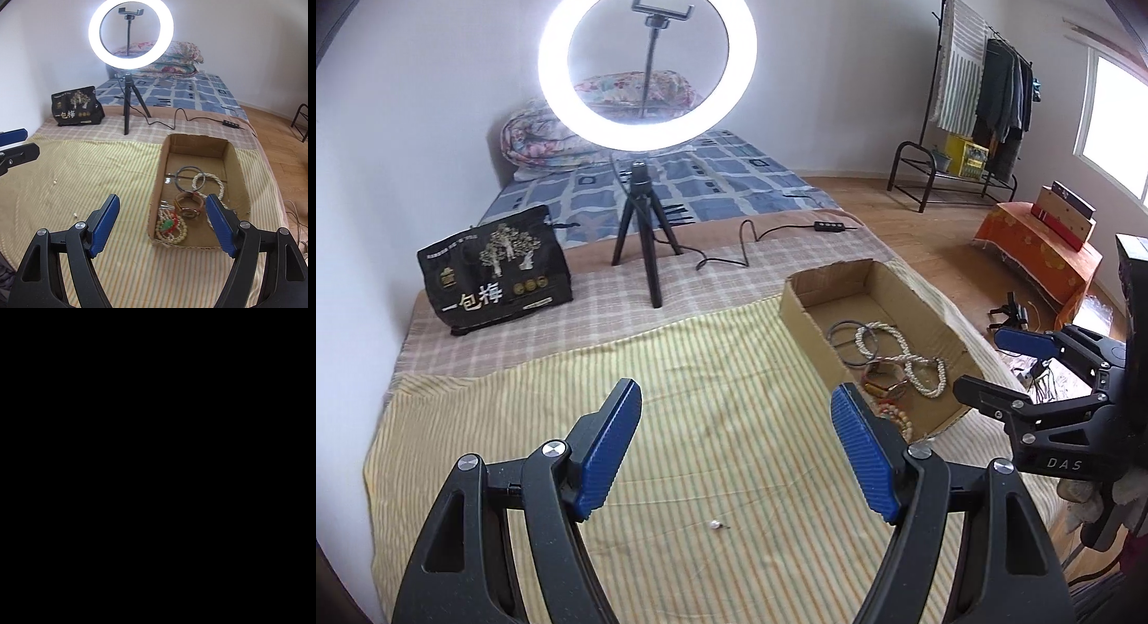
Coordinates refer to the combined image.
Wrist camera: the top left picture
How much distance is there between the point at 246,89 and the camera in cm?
133.7

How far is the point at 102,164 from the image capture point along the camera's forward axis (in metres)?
0.378

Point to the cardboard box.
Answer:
(241,170)

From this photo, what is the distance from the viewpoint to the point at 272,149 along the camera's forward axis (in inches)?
35.50

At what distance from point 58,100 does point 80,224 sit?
620mm

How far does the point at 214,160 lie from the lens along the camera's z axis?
1.198ft

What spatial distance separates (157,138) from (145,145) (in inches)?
2.03

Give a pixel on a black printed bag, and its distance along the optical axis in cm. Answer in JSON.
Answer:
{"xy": [77, 107], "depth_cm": 50.3}

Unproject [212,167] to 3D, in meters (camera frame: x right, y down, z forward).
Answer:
(0.149, 0.033, 0.351)

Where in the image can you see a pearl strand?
(209, 183)

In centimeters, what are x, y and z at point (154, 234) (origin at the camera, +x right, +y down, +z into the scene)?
(0.0, 14.6, 23.8)

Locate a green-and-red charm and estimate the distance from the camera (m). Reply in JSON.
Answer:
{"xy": [170, 225], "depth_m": 0.241}

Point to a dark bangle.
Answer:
[189, 179]

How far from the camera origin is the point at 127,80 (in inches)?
16.92

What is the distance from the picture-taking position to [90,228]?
6.9 centimetres

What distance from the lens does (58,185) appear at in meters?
0.329

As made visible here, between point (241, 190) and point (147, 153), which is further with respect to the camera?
point (147, 153)

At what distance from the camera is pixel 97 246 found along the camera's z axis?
0.206 feet

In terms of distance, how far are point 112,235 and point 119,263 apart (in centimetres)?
5.8

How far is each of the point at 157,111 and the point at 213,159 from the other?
1.058ft

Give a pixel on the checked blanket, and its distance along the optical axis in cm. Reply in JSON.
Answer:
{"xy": [109, 125], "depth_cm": 52.5}

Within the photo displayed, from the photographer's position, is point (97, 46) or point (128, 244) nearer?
point (128, 244)

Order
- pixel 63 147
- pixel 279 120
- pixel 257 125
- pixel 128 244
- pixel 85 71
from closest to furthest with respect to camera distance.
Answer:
1. pixel 128 244
2. pixel 63 147
3. pixel 85 71
4. pixel 257 125
5. pixel 279 120
